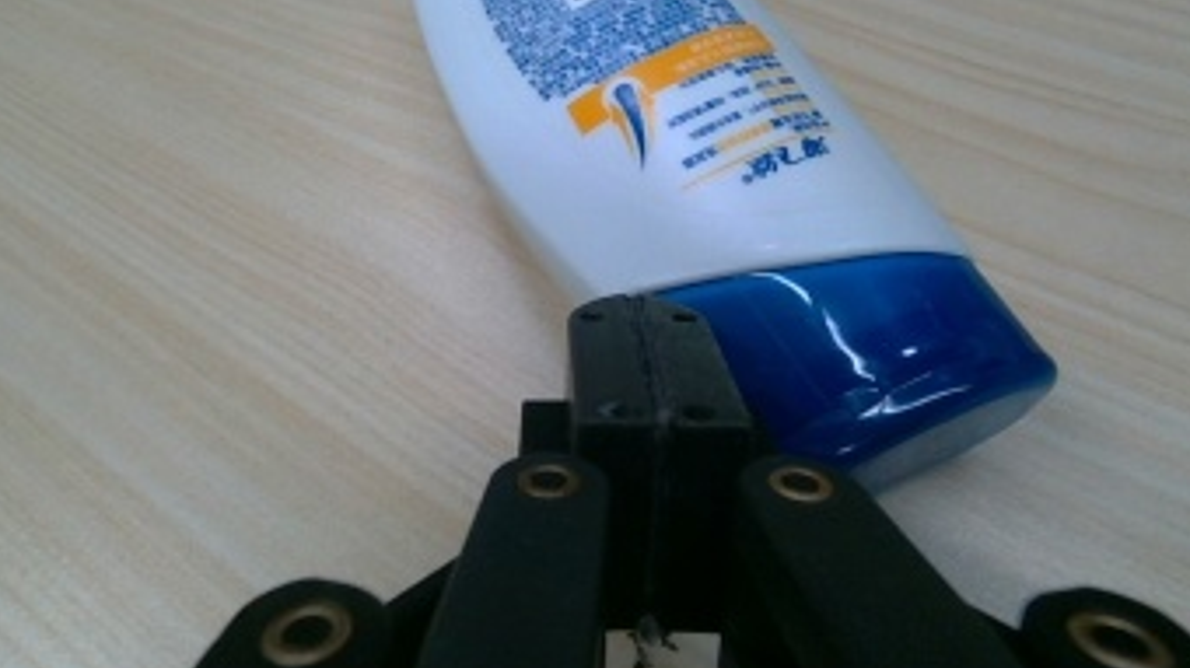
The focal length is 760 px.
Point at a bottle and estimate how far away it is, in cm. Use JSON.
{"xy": [698, 183], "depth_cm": 12.3}
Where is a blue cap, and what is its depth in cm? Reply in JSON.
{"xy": [887, 361], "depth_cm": 10.6}
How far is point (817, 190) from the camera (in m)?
0.118
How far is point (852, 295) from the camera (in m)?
0.110
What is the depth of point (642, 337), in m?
0.091
